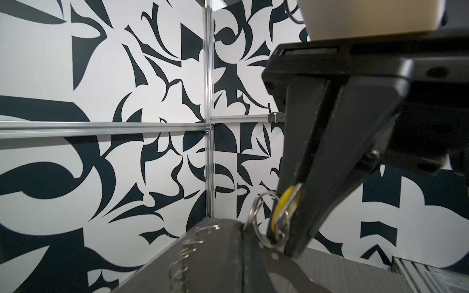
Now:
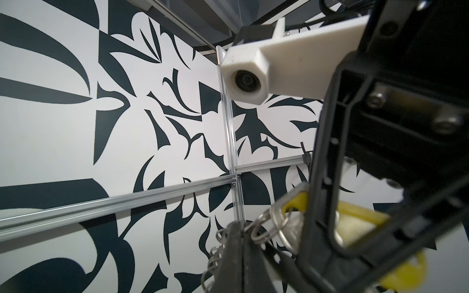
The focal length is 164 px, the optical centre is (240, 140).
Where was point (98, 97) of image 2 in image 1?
[72, 21]
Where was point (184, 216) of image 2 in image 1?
[159, 150]
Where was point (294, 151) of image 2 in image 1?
[262, 110]
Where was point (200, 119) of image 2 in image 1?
[179, 65]
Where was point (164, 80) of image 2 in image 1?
[143, 14]
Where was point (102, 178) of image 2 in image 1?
[82, 103]
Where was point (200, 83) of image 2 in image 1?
[182, 25]
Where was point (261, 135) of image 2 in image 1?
[238, 91]
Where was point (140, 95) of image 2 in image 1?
[117, 27]
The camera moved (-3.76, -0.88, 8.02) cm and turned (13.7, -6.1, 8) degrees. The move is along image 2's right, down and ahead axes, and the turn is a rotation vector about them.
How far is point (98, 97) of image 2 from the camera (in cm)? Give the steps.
Match in image 1: (72, 21)
Lens distortion: small, but non-square pixels can throw off triangulation
Estimated depth ≈ 37.7 cm
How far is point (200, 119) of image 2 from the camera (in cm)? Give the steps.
Match in image 1: (179, 65)
Lens distortion: small, but non-square pixels can throw off triangulation
Estimated depth ≈ 64.4 cm
